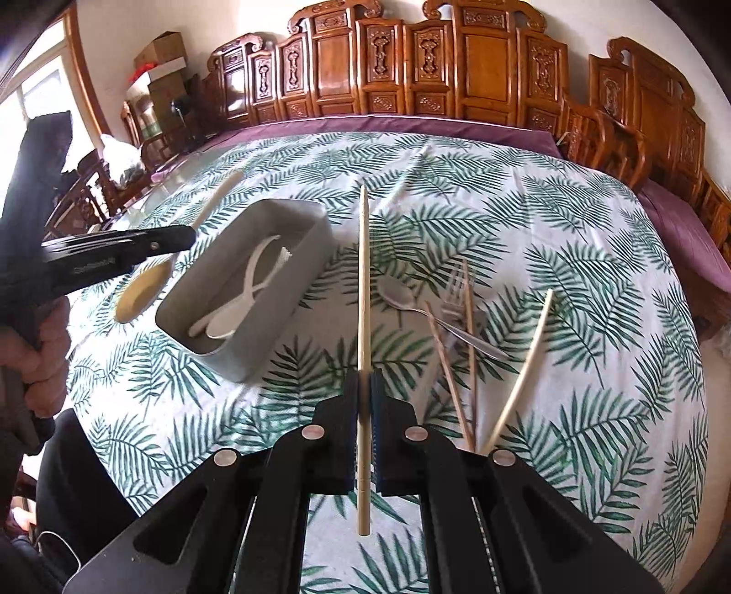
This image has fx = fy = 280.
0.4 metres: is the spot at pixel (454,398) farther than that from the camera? no
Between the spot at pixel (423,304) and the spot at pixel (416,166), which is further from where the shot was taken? spot at pixel (416,166)
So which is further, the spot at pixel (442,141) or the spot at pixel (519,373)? spot at pixel (442,141)
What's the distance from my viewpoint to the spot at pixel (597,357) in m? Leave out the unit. 0.199
